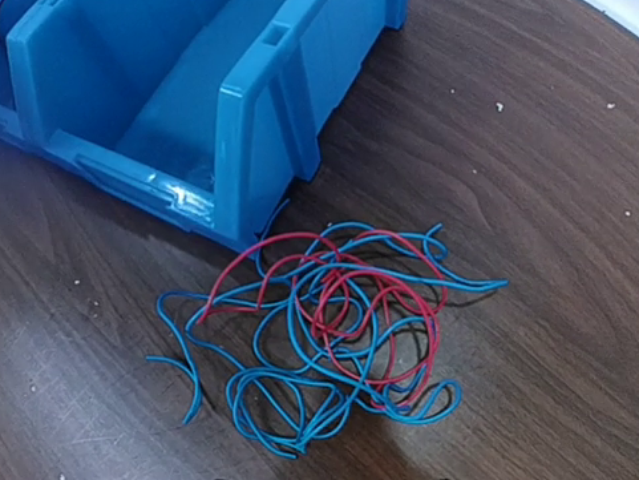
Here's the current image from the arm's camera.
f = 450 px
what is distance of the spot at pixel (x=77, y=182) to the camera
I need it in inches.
around 11.1 in
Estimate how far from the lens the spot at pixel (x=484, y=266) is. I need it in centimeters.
around 23.3 cm
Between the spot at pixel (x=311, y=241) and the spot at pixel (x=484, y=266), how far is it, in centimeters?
around 9.6 cm
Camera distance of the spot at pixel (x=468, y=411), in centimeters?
around 20.8 cm
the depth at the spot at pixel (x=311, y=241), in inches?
around 9.8 in
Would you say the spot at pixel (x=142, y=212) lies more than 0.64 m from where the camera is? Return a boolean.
false
